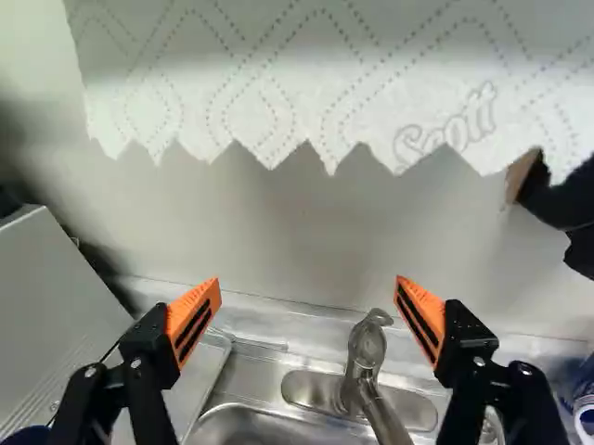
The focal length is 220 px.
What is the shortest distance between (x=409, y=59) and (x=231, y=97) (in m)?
0.06

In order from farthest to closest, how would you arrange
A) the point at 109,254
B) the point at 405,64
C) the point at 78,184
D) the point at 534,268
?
the point at 109,254 → the point at 78,184 → the point at 534,268 → the point at 405,64

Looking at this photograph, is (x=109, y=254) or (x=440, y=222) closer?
(x=440, y=222)

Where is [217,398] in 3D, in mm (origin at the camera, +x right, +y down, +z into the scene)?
(-156, 295, 390)

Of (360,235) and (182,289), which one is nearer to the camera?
(360,235)

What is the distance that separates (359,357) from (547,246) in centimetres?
27.9

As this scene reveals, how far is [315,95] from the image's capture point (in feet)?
0.22

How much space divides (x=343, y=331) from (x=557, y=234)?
339mm

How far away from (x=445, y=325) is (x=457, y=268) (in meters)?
0.25

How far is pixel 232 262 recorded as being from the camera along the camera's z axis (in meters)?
0.41

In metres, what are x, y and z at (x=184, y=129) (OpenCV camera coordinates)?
(-0.043, -0.036, 0.078)

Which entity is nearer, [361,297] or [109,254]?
[361,297]

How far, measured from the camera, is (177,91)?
0.08m

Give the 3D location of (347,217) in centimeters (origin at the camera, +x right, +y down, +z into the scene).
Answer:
(5.7, -2.0, 30.8)

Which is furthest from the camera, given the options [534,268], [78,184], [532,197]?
[78,184]

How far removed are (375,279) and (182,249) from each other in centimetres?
35.3

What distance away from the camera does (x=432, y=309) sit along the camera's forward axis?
0.438ft

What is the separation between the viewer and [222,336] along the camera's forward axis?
0.45 meters

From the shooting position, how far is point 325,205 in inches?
11.96

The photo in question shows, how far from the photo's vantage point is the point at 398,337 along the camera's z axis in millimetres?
391

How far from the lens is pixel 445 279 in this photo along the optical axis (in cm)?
33.7

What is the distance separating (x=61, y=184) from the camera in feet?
1.25

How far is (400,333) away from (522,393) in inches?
12.85
